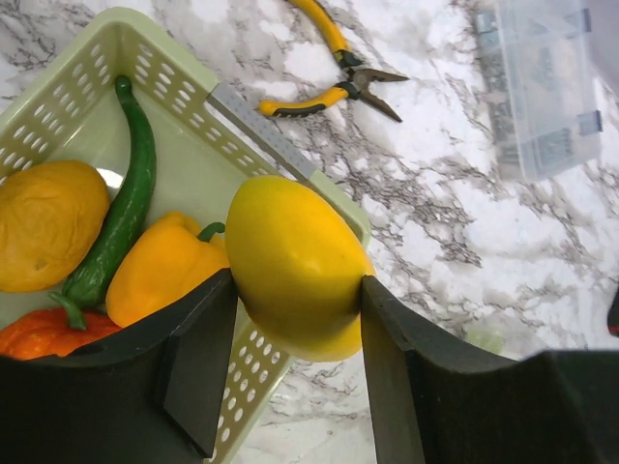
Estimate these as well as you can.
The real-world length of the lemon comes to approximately 3.1 in.
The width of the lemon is 1.8 in.
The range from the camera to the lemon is 4.8 in.
